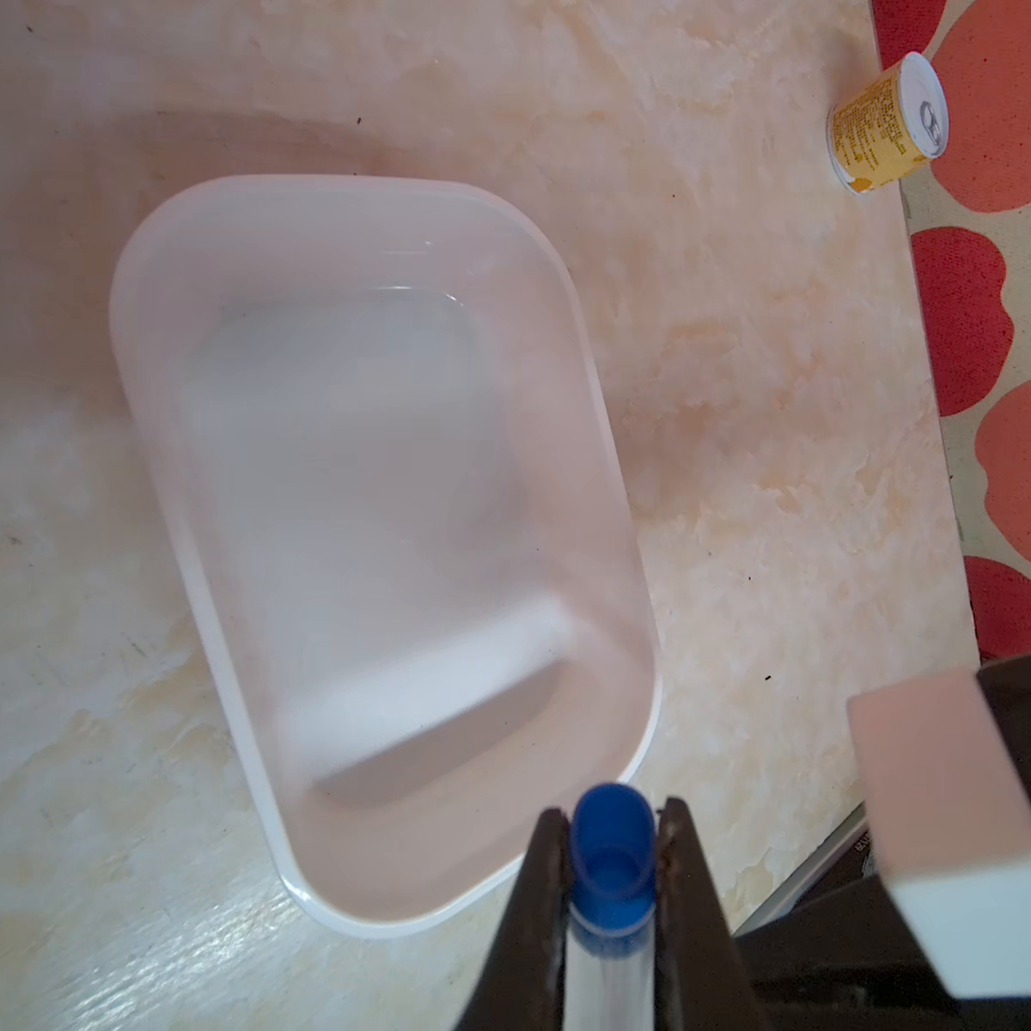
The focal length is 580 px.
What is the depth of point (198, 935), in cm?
21.7
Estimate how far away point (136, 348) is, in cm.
16.3
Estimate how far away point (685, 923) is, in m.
0.066
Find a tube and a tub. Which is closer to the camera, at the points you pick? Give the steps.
Tube: pixel (602, 976), depth ≈ 6.4 cm
Tub: pixel (351, 183), depth ≈ 20.0 cm
Compare the depths: 6.4 < 20.0
Closer to the camera: tube
